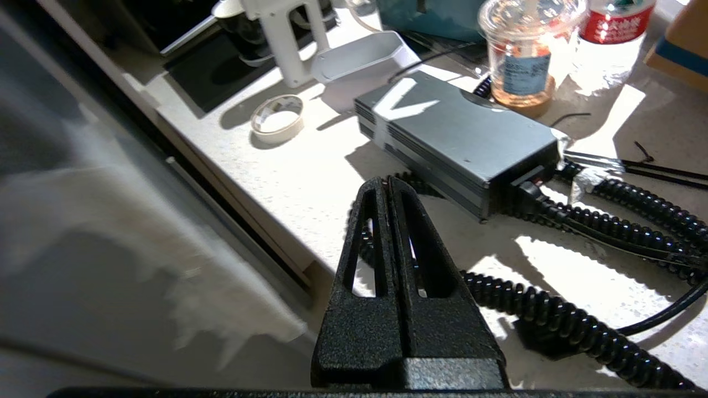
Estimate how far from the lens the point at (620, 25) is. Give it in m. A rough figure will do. approximately 0.37 meters
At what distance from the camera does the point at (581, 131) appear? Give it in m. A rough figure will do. approximately 0.39 meters
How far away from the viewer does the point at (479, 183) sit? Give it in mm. approximately 297 millimeters
